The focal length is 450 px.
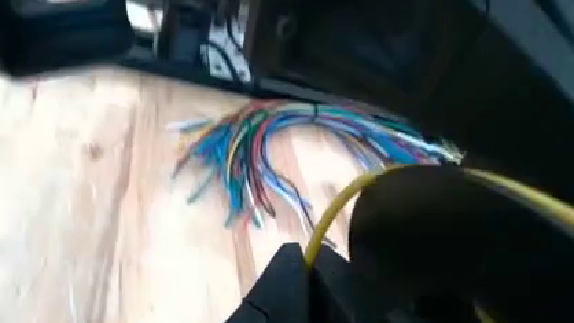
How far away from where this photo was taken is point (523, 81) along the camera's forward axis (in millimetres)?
70

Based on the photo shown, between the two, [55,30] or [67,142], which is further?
[67,142]

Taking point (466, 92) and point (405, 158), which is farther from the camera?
point (405, 158)

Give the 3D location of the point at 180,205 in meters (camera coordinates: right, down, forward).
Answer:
(-0.088, 0.036, 0.364)

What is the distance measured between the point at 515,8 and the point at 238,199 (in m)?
0.336

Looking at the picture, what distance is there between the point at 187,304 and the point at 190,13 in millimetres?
318

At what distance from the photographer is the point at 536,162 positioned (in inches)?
2.90

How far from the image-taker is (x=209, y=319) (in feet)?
0.964

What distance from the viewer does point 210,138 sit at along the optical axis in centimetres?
43.8

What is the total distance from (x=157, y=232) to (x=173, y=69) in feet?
0.746

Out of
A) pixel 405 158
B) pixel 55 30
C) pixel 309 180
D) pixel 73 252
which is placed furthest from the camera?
pixel 405 158

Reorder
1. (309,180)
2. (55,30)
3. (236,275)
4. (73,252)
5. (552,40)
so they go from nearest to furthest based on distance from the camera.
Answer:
(552,40) → (55,30) → (73,252) → (236,275) → (309,180)

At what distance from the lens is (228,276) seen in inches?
12.89

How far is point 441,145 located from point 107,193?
1.378 feet

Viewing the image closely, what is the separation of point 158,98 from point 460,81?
43.1 centimetres

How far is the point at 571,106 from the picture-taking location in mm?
67

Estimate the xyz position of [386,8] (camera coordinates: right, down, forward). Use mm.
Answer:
(18, -27, 82)

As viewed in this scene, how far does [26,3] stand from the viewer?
88mm

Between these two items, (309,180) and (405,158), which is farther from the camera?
(405,158)

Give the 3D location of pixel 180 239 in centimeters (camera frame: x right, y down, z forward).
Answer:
(-8.2, 6.0, 33.8)

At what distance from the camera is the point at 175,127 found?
0.441 meters

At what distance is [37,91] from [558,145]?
436 mm

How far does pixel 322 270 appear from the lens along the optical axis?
0.282 feet
